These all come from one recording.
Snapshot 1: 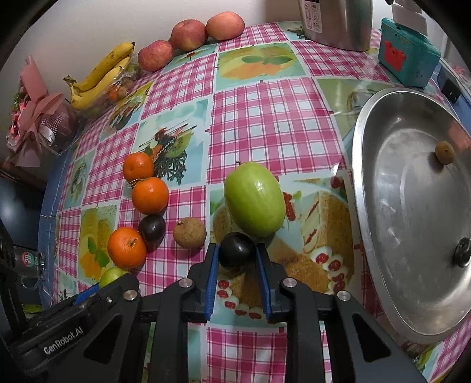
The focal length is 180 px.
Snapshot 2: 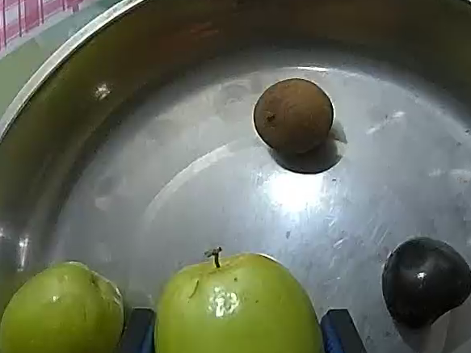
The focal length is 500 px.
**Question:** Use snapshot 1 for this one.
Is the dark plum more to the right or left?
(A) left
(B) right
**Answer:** A

